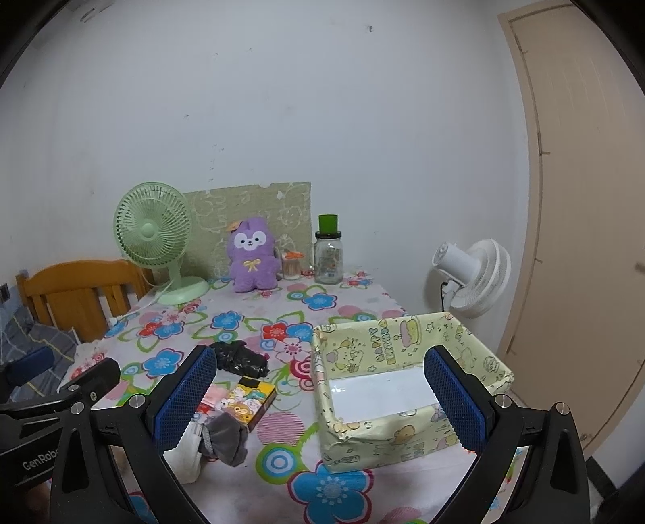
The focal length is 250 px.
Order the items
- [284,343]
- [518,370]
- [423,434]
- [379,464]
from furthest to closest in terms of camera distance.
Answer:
[518,370] → [284,343] → [379,464] → [423,434]

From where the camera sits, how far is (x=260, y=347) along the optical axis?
42.6cm

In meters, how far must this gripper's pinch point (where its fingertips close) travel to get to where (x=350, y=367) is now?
0.215

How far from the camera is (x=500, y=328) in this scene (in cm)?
110.4

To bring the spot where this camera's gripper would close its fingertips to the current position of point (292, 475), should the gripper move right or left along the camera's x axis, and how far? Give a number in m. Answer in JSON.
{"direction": "left", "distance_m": 0.031}

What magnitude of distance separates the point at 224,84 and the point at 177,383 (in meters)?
0.848

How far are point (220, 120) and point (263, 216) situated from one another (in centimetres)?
35.0

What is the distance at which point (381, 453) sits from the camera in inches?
7.06

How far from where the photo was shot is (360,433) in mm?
159

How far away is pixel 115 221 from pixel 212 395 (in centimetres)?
49.0

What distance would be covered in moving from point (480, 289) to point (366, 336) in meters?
0.579

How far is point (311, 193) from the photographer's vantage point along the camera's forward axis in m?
0.747

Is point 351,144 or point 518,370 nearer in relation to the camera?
point 351,144

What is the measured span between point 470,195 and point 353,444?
39.08 inches

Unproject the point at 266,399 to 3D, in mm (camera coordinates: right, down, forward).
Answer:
(-69, 157, 286)

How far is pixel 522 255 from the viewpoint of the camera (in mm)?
964

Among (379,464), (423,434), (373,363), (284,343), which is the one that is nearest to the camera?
(423,434)

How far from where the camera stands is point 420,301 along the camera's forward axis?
0.954m

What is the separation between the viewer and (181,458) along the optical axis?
17.3 cm

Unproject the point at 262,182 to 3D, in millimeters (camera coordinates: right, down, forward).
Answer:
(-178, -287, 709)

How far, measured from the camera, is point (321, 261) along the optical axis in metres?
0.684

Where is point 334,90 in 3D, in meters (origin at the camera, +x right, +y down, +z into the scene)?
(0.046, -0.595, 0.635)

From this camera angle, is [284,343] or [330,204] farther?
[330,204]

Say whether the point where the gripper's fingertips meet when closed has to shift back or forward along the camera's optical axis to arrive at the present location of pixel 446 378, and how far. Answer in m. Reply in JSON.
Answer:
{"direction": "back", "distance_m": 0.045}

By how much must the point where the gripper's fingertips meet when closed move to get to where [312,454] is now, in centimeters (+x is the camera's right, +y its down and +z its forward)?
(-1.0, 16.3, 9.8)

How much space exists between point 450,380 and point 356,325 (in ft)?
0.748

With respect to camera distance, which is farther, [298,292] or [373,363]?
[298,292]
